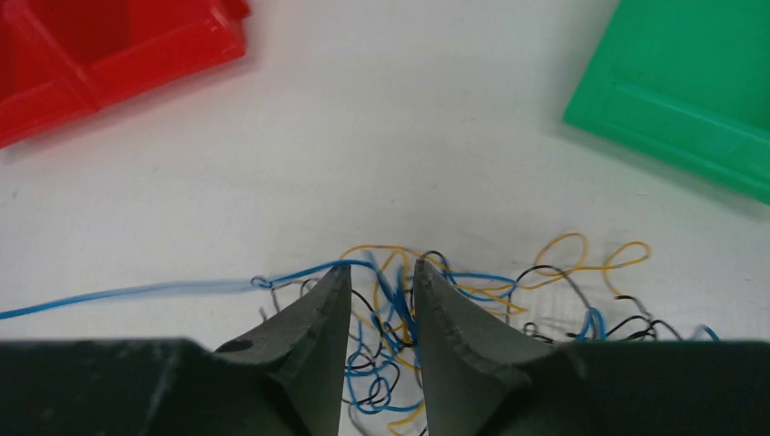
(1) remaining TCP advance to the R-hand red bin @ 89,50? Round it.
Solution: 7 inches
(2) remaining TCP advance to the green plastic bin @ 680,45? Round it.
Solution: 6 inches
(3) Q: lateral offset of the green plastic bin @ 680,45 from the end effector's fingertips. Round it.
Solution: Right 7 inches
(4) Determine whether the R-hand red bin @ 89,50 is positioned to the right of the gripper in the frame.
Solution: No
